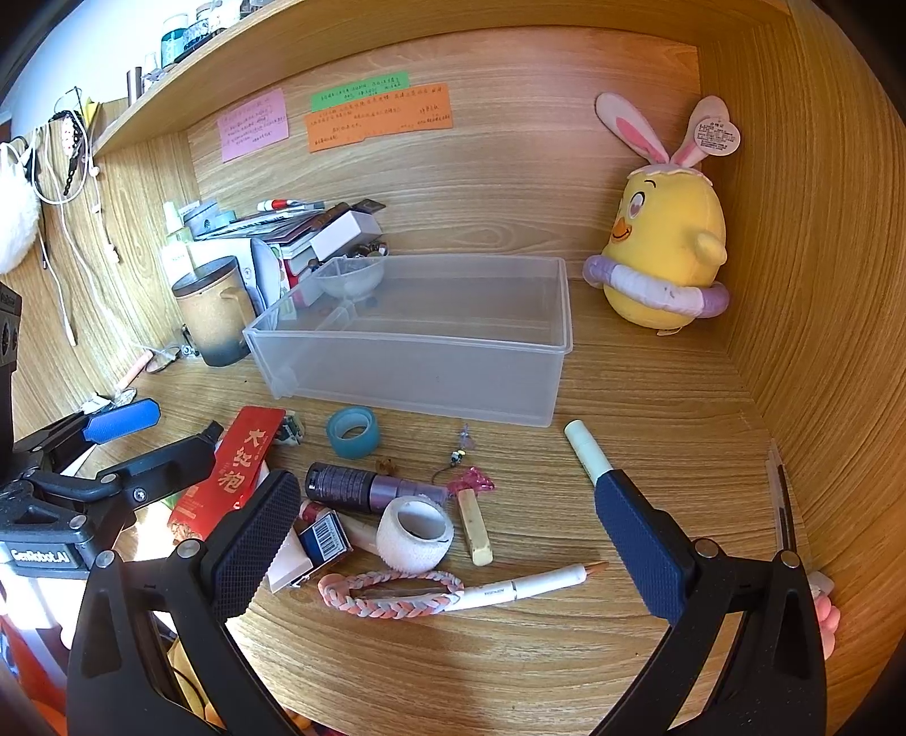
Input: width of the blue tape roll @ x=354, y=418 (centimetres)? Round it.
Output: 4 cm
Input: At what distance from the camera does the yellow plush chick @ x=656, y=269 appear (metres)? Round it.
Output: The depth is 0.26 m.
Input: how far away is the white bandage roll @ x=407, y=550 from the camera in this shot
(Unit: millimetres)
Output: I'd say 153 mm.
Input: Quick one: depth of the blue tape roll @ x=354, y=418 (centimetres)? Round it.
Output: That's 26 cm.
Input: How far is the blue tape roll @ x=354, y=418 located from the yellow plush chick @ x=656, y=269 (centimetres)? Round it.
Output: Around 29 cm.
